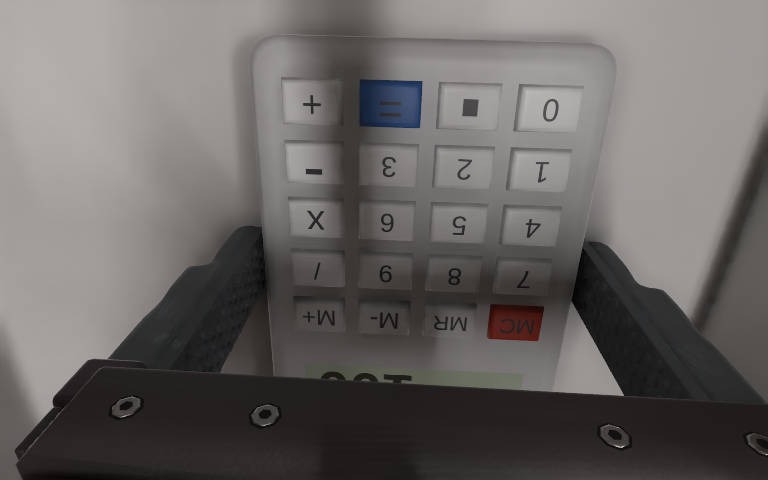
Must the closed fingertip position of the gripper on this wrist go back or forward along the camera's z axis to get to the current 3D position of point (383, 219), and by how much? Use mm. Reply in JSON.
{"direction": "back", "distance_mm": 23}

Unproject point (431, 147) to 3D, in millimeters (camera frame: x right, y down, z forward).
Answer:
(14, -26, 134)

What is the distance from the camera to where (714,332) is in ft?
0.54

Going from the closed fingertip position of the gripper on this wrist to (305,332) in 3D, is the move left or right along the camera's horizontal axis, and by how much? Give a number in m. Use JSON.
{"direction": "left", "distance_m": 0.039}

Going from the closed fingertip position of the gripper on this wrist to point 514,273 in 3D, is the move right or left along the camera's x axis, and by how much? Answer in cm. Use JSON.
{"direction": "right", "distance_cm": 2.8}

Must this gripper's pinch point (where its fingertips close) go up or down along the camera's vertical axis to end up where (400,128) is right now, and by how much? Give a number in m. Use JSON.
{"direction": "up", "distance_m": 0.038}

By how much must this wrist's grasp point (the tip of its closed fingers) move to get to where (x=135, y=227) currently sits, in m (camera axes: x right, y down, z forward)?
(-0.099, -0.011, 0.002)

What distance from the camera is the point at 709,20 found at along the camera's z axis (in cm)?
12.9

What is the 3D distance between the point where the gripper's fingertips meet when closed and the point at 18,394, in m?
0.18

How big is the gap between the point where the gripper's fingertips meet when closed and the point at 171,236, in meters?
0.09

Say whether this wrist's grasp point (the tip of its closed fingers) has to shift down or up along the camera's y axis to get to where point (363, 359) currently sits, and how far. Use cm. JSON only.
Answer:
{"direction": "down", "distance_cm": 3.5}

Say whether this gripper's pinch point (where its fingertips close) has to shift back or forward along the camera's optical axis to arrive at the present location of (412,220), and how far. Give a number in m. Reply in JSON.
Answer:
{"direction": "back", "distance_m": 0.023}

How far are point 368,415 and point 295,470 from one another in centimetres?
1.3

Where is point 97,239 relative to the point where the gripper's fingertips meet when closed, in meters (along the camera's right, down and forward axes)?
(-0.114, -0.007, 0.004)

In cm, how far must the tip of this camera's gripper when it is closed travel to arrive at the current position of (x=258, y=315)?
6.5

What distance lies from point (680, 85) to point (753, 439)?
107 mm

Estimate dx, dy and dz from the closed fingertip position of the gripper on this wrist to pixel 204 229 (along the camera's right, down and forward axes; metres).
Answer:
(-0.074, -0.010, 0.001)

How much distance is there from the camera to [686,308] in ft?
0.56

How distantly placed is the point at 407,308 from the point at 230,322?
5.5 cm

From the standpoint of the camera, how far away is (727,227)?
15.5cm
